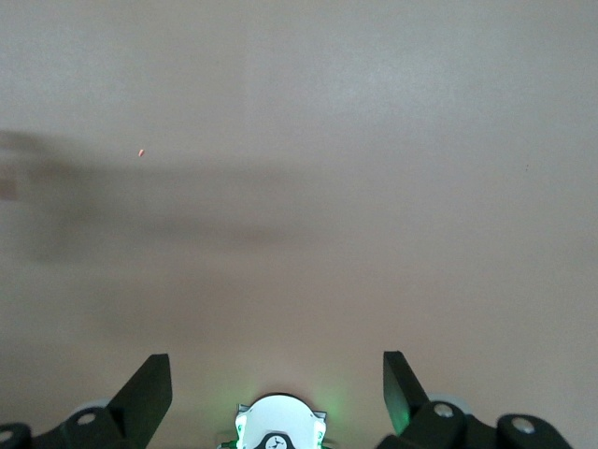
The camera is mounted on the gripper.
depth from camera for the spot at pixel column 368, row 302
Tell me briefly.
26.7 in or so.
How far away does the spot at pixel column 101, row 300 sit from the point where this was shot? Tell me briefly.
27.8 in or so.
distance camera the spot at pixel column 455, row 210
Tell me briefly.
24.4 in or so.
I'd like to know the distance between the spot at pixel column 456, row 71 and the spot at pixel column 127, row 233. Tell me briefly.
About 24.6 in, straight-line.
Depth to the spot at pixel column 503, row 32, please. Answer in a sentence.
It's about 21.1 in away.
